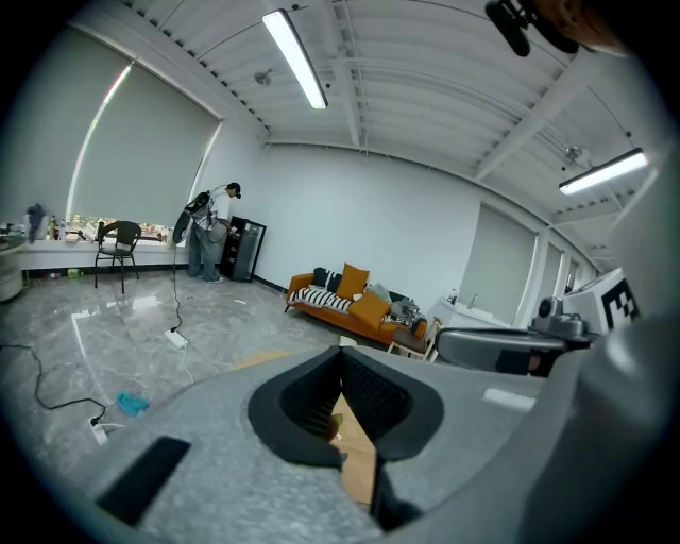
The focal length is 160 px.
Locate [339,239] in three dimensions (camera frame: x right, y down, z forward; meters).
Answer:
(0.004, -0.406, 2.476)

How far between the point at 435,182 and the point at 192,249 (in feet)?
12.577

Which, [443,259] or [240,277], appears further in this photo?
[240,277]

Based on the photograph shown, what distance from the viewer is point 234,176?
2.357 meters

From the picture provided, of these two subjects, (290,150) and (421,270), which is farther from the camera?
(290,150)

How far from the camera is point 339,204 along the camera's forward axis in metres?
2.465

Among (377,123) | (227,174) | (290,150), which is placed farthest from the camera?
(290,150)

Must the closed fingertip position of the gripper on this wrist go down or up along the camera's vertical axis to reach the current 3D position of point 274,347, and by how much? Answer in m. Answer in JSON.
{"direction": "down", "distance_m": 0.712}

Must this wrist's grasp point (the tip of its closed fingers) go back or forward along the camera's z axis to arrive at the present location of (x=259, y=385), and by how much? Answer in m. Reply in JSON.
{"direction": "back", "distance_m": 0.049}

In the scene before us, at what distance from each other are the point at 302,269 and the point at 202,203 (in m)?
1.801

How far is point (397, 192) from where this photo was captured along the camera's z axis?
2281mm

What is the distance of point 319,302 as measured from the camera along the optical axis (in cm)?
188.6

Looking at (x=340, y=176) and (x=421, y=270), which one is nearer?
(x=421, y=270)

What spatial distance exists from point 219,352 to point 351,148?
3.149 m

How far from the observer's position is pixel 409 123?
1613 mm

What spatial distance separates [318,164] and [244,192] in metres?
1.509

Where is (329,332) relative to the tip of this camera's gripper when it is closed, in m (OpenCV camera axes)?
(-0.125, 0.782, 1.813)

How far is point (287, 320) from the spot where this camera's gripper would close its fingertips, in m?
1.988

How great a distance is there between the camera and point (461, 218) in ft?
6.832

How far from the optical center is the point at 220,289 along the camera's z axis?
1.981 meters

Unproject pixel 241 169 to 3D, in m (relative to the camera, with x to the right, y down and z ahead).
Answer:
(-1.800, -1.779, 2.437)

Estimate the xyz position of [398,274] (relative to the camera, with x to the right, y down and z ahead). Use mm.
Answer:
(889, 135, 2303)

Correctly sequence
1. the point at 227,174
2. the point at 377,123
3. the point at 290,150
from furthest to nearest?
the point at 290,150 > the point at 227,174 > the point at 377,123

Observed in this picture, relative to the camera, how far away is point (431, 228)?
7.182 feet

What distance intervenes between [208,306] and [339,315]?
4.979 feet

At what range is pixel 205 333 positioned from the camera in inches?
44.11

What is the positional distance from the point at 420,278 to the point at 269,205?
9.325 feet
